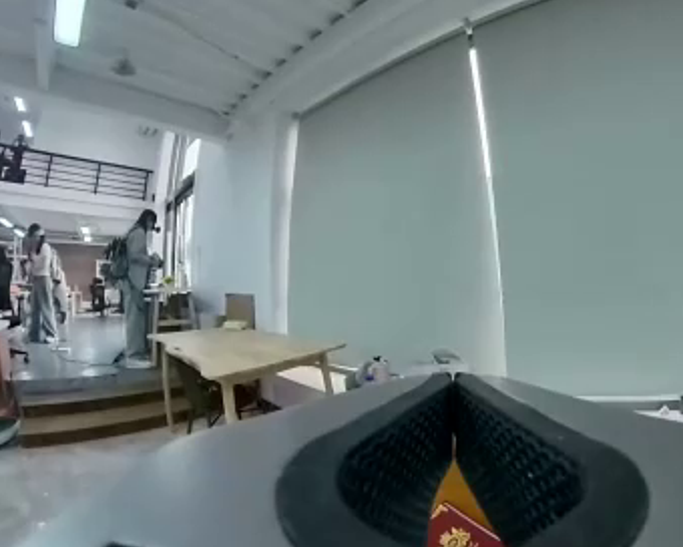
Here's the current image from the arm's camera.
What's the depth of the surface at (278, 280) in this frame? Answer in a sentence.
In this image, the depth of the surface at (278, 280) is roughly 260 centimetres.
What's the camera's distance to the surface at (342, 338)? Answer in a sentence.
The distance between the lens and the surface at (342, 338) is 223 centimetres.
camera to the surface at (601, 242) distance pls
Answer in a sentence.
The surface at (601, 242) sits 95 centimetres from the camera.
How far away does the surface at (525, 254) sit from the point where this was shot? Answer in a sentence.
The scene depth at the surface at (525, 254) is 122 centimetres.
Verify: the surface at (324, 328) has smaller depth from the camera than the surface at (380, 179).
No.
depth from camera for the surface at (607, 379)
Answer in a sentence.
The distance from the camera to the surface at (607, 379) is 97 centimetres.
